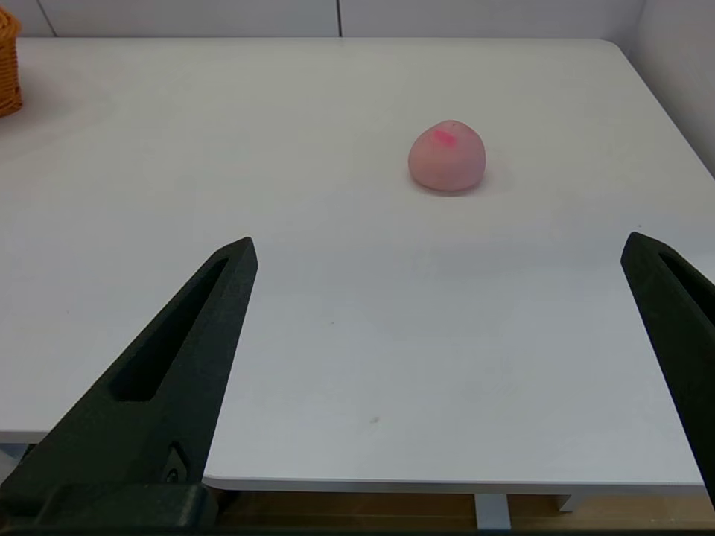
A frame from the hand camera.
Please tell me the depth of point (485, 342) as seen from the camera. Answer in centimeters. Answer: roughly 28.8 centimeters
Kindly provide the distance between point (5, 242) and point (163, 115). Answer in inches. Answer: roughly 7.7 inches
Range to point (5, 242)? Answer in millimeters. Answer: roughly 382 millimeters
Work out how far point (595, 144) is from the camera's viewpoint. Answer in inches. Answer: roughly 16.9 inches
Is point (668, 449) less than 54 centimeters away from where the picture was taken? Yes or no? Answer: yes
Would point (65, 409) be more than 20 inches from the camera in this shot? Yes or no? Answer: no
